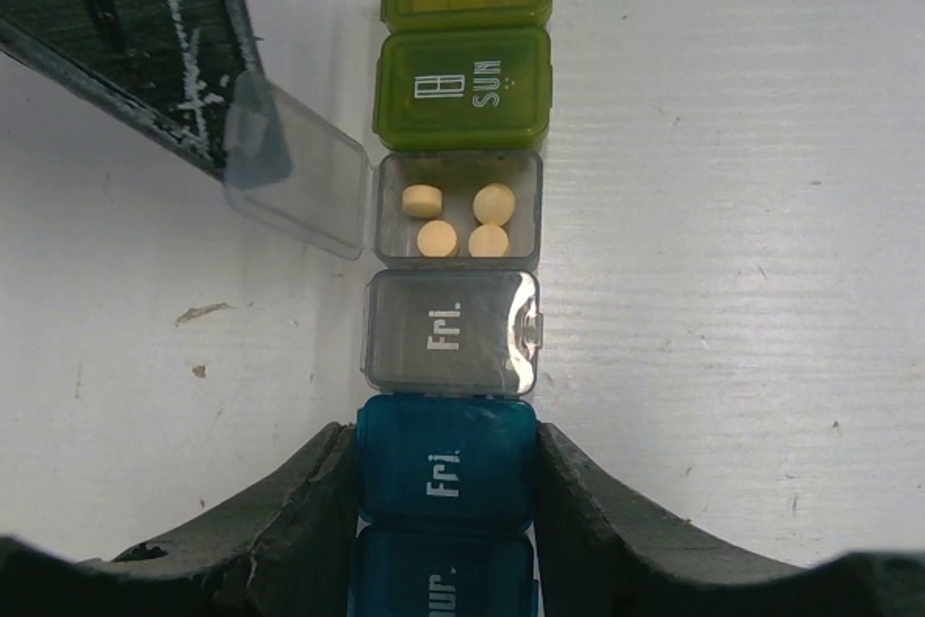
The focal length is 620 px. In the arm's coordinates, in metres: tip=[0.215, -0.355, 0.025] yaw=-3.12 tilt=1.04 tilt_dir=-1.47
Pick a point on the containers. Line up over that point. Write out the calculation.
Containers: pixel (446, 467)
Where the gripper would land: (447, 439)
Offset right in the image ≈ 0.002 m
Offset up in the image ≈ -0.007 m
Image right, in the arm's axes = (cos(yaw), sin(yaw)) = (cos(-3.12), sin(-3.12)) = (-1.000, -0.022)
Image up, in the arm's axes = (-sin(yaw), cos(yaw)) = (0.022, -1.000)
Move = offset right × image right + offset up × image up = 0.002 × (-1.000, -0.022) + (-0.007) × (0.022, -1.000) = (-0.002, 0.007) m
Target = tip + move = (0.215, -0.355) + (-0.002, 0.007) = (0.213, -0.348) m
Length of the move = √((-0.002)² + 0.007²) = 0.007 m
Lined up to begin with (within 0.02 m)? 0.007 < 0.02, so yes
